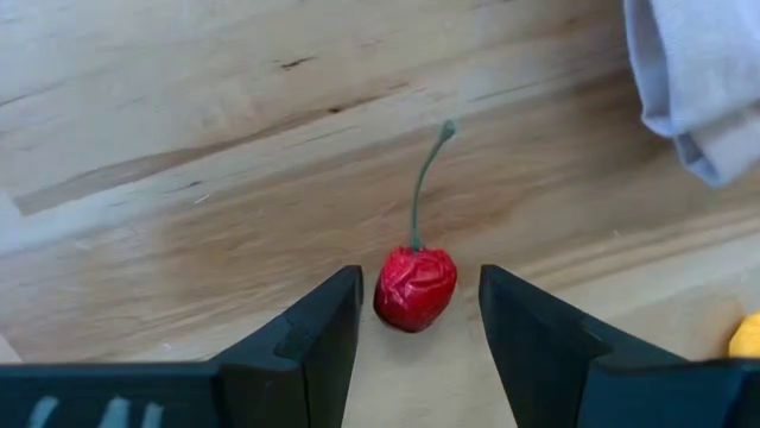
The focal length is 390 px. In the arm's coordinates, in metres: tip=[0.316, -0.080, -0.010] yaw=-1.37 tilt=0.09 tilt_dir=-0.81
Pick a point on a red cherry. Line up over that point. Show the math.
Red cherry: at (415, 287)
Going straight down, the gripper lands at: (421, 282)
Offset right in the picture ≈ -0.004 m
Offset up in the picture ≈ 0.005 m
Picture right, in the arm's axes = (cos(yaw), sin(yaw)) = (cos(-1.37), sin(-1.37)) = (0.199, -0.980)
Picture up, in the arm's axes = (-sin(yaw), cos(yaw)) = (0.980, 0.199)
Move = offset right × picture right + offset up × picture up = -0.004 × (0.199, -0.980) + 0.005 × (0.980, 0.199) = (0.004, 0.005) m
Goal = tip + move = (0.316, -0.080) + (0.004, 0.005) = (0.320, -0.075) m
Distance to move = √(0.004² + 0.005²) = 0.006 m
Lined up before moving (within 0.02 m)? 0.006 < 0.02, so yes
